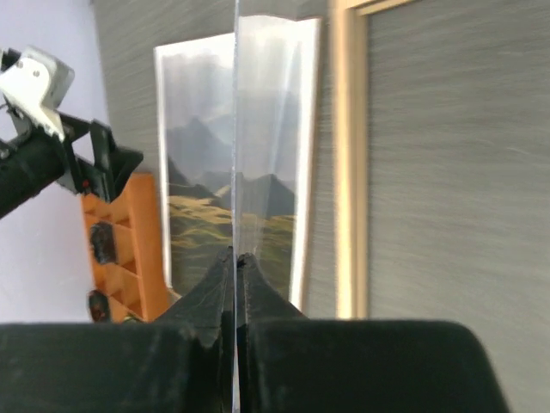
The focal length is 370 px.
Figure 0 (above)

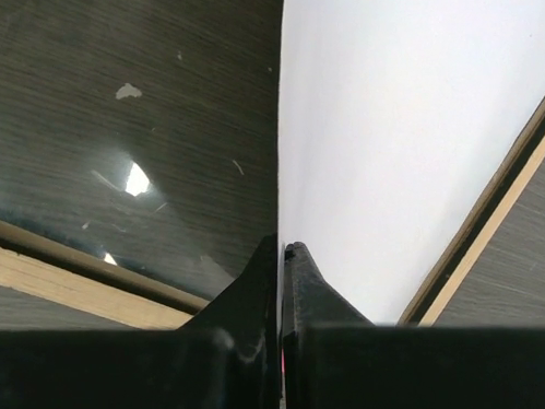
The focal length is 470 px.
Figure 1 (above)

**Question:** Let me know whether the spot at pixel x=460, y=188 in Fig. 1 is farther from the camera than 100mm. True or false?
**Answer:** True.

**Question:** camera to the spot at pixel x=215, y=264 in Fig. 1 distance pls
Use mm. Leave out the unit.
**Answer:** 255

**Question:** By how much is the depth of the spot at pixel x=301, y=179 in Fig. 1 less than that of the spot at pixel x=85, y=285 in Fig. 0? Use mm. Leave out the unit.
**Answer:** 543

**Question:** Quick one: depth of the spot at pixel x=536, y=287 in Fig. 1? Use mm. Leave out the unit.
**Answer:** 423

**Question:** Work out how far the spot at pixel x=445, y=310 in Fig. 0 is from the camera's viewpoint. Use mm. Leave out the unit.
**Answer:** 314

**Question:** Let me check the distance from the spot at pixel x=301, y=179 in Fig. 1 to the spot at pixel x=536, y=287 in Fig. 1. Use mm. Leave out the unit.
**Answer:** 296

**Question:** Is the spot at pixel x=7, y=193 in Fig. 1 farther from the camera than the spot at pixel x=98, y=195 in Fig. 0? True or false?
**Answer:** False.

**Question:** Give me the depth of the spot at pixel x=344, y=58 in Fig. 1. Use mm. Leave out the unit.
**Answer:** 242

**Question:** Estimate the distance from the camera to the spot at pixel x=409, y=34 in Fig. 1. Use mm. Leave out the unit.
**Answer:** 254

